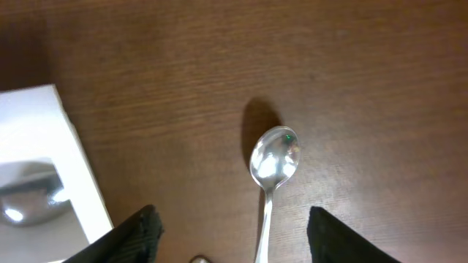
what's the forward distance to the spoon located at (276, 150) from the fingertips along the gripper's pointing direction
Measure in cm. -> around 9.7 centimetres
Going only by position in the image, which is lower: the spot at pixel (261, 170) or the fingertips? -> the fingertips
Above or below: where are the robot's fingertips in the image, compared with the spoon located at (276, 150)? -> below
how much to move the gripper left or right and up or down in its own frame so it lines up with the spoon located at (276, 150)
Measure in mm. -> 36 millimetres right / 23 millimetres down
